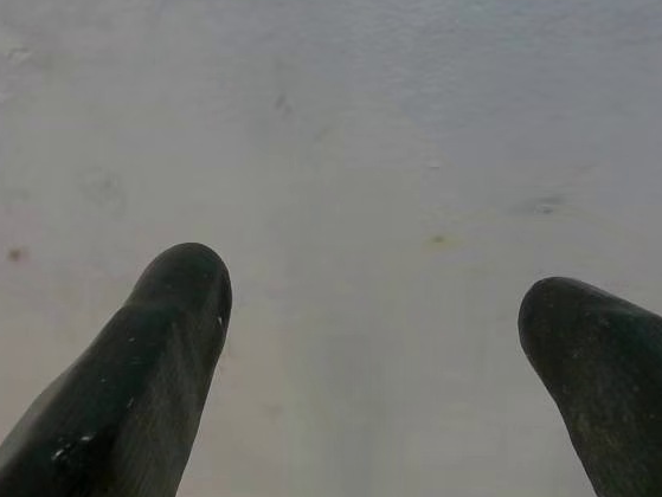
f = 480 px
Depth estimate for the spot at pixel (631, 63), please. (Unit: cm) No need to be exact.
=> approximately 27 cm
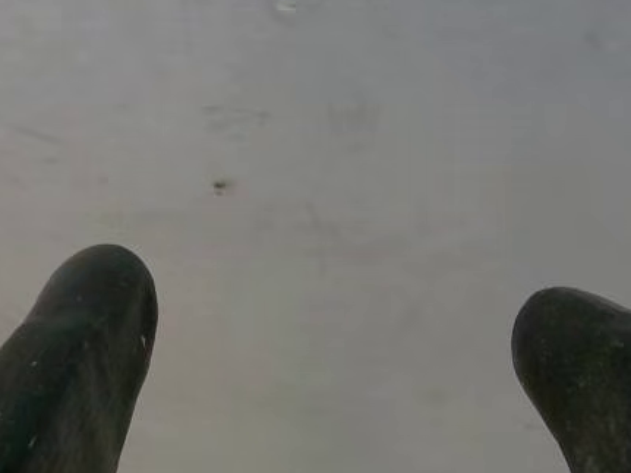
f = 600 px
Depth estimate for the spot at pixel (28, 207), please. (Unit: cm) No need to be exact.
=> approximately 48 cm
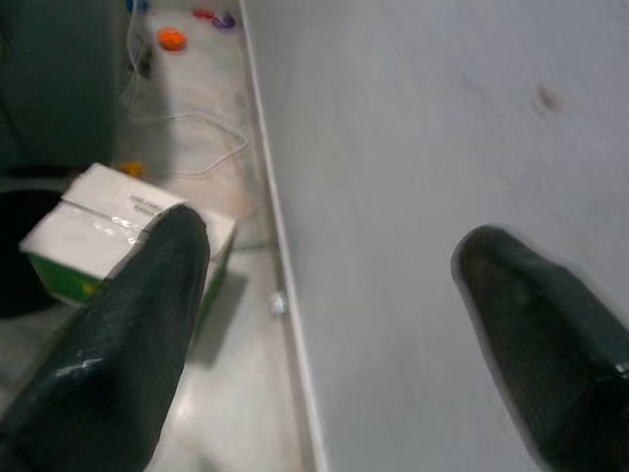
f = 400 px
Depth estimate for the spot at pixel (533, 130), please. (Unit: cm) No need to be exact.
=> approximately 23 cm
